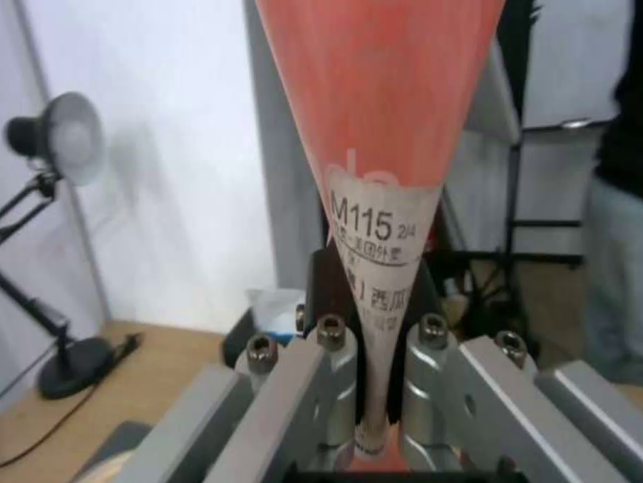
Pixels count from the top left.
If you measured from the camera, how much farther would point (554, 151) be than point (313, 240) (inches)?
Roughly 52.6 inches farther from the camera.
Does point (607, 267) or point (182, 24) sit farther from the camera?
Point (607, 267) is the more distant one.
I want the one farther from the camera, point (587, 105) or point (611, 210).
That's point (587, 105).
Estimate depth: point (110, 396). I need it in inches.
28.4 inches from the camera.
